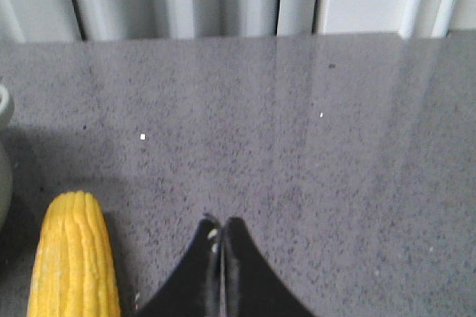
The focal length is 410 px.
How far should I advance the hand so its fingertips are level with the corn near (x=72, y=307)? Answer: 7.9 cm along the approach axis.
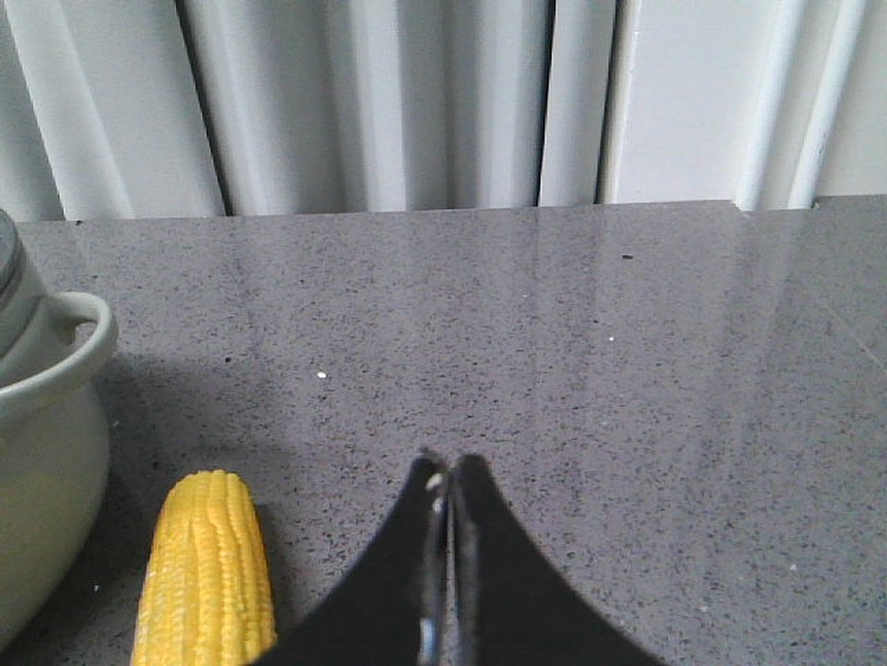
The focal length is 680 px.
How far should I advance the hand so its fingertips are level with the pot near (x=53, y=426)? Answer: 14.4 cm along the approach axis.
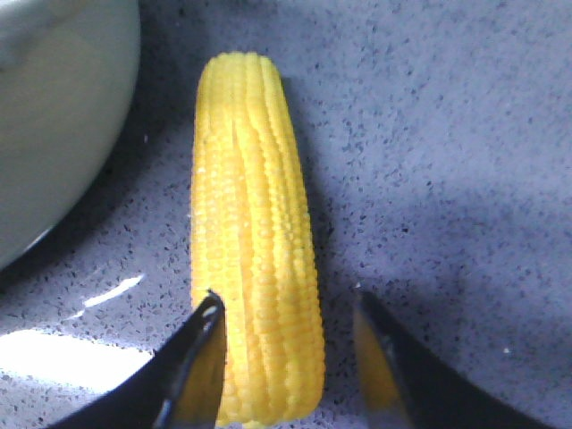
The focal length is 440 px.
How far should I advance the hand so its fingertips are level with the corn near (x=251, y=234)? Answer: 5.0 cm along the approach axis.
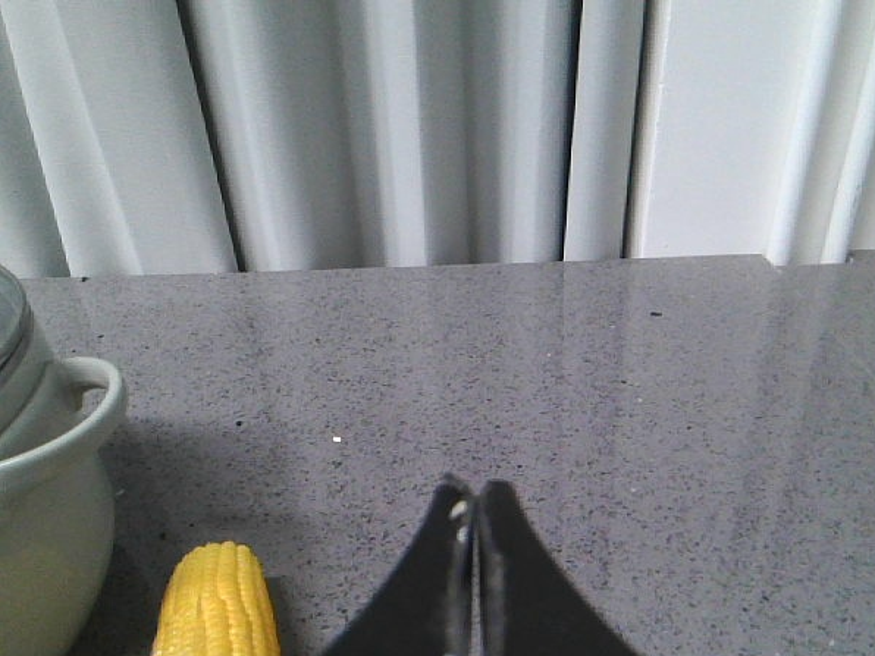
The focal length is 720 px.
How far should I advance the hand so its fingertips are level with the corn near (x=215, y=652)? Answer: 10.5 cm along the approach axis.
